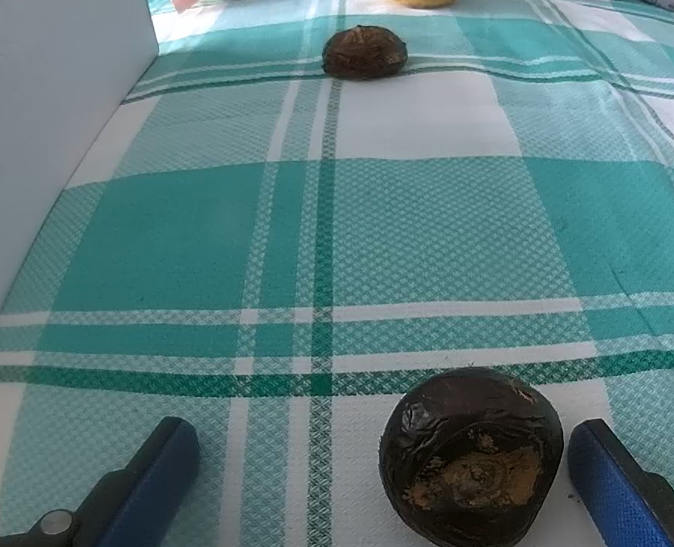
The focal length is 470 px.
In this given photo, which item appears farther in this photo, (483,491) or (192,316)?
(192,316)

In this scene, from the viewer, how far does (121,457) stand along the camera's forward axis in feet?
0.365

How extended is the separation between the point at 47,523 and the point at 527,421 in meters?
0.096

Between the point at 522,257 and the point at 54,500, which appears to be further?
the point at 522,257

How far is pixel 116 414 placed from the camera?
0.392ft

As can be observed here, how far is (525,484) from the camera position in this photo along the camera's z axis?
0.270ft

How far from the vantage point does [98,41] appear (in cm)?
20.8

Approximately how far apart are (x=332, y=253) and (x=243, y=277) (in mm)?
30

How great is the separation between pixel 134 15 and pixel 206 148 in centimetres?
13.8

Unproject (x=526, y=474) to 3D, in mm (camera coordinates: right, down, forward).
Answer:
(38, 41, 83)

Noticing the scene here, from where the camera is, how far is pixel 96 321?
0.141 metres

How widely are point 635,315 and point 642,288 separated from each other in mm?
13

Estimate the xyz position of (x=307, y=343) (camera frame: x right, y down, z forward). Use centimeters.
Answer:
(-0.8, 2.0, 13.0)

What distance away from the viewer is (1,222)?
0.492 ft

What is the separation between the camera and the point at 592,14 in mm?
303

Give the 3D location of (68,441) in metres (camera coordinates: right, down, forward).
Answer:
(-0.080, 0.048, 0.114)

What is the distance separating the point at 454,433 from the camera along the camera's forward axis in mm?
85

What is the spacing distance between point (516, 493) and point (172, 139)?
0.656ft

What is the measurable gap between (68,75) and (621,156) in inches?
10.31

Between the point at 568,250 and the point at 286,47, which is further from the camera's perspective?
the point at 286,47

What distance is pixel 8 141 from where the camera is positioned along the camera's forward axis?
5.93 inches

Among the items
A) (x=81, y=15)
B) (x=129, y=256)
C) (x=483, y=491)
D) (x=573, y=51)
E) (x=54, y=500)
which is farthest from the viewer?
(x=573, y=51)

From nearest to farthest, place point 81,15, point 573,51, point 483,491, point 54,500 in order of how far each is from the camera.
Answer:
1. point 483,491
2. point 54,500
3. point 81,15
4. point 573,51
